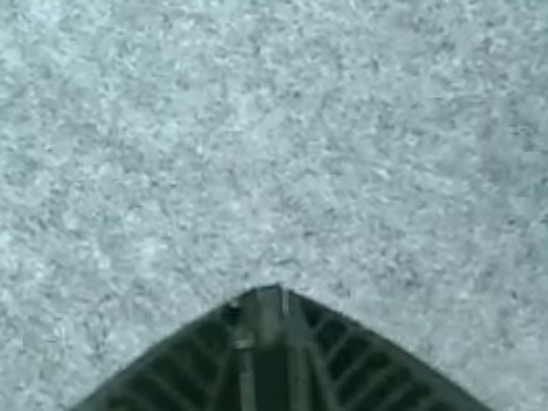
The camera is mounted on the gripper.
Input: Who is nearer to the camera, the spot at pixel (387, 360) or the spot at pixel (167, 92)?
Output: Going with the spot at pixel (387, 360).
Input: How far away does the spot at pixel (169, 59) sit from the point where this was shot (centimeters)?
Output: Depth: 22.0 cm.
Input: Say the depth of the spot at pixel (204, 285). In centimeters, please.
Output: Looks like 22.9 cm.
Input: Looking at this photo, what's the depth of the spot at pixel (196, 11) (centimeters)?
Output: That's 21.7 cm.
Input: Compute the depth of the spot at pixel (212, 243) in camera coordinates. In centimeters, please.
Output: 22.7 cm or so.
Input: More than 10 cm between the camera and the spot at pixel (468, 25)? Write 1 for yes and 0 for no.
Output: 1
